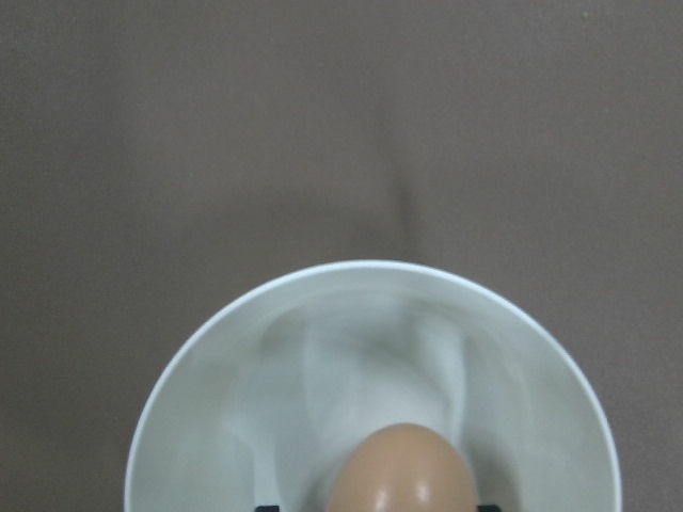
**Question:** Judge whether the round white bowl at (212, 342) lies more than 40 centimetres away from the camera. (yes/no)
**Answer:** no

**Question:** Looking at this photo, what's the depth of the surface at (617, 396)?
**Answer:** I'd say 16.5 centimetres.

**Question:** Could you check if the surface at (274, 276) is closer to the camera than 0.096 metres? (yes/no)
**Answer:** no

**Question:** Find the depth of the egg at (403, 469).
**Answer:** It's about 14.0 centimetres away.

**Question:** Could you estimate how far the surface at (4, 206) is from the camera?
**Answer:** 16.5 centimetres or so.

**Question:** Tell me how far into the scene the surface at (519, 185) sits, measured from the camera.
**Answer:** Roughly 16.4 centimetres from the viewpoint.

